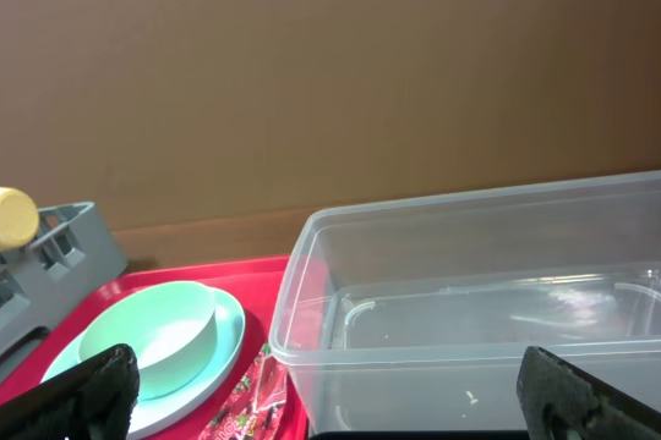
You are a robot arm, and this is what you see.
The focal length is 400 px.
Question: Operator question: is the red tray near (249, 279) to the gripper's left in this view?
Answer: yes

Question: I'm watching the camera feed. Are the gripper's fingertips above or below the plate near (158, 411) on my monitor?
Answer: above

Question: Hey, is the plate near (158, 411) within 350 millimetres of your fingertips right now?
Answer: yes

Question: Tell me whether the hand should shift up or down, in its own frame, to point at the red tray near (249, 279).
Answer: down

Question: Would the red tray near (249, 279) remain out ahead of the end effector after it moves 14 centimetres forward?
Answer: yes

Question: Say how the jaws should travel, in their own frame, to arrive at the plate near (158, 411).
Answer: 128 millimetres left, 184 millimetres down, 137 millimetres forward

